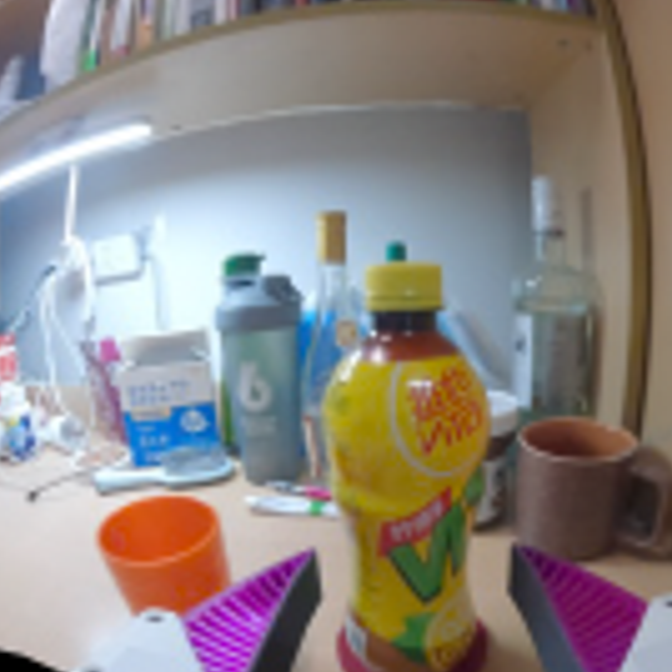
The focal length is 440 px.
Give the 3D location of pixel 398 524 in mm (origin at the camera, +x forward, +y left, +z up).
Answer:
(142, -20, -65)

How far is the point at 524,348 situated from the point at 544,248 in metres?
0.103

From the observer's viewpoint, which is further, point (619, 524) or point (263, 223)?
point (263, 223)

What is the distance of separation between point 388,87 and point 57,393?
71.2cm

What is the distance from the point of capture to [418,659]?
0.500 ft

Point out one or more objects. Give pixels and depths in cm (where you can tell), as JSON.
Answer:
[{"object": "shelf", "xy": [328, 52], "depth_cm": 38.2}, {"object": "pale wooden desk", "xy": [52, 589]}]

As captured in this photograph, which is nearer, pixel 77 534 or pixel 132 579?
pixel 132 579

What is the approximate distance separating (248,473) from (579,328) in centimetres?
37.9

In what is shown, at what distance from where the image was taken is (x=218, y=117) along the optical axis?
1.820 ft

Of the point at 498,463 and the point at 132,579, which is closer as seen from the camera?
the point at 132,579

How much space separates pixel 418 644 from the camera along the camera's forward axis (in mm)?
151

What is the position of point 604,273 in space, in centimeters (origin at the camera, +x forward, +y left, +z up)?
(34.9, -24.4, 6.5)

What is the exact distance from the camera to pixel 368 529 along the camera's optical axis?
147 millimetres

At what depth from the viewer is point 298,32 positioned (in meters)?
0.332

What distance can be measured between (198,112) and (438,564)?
589 millimetres

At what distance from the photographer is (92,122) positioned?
446mm

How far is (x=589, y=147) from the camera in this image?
0.353 metres

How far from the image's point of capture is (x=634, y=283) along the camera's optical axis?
0.979 ft
